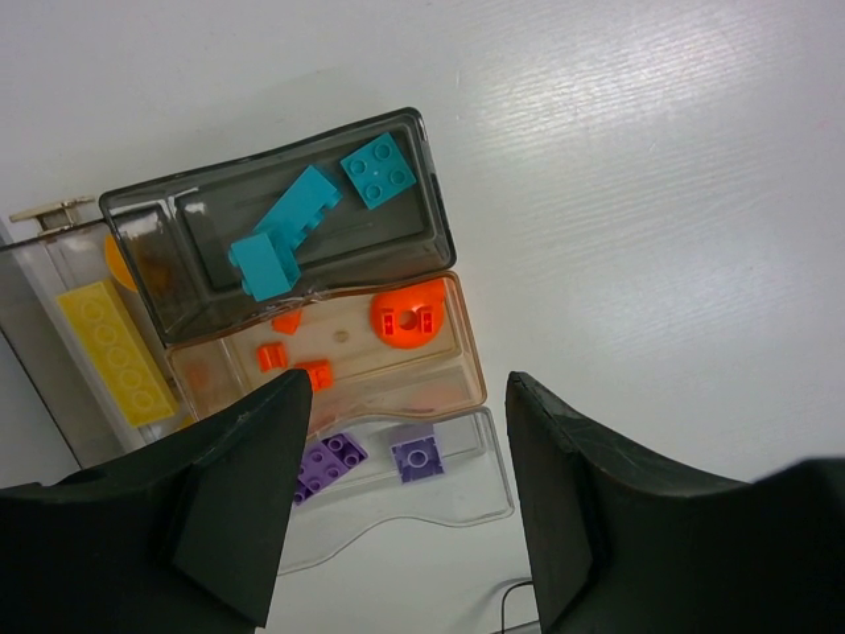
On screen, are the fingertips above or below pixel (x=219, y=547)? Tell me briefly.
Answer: The fingertips appear above pixel (x=219, y=547) in the camera image.
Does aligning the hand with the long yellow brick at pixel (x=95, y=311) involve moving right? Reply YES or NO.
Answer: NO
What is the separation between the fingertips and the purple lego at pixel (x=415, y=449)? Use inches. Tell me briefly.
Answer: About 8.2 inches.
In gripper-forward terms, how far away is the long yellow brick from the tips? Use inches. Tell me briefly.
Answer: 4.8 inches from the fingertips.
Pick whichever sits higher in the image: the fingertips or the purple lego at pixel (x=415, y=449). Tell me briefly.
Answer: The fingertips are higher in the image.
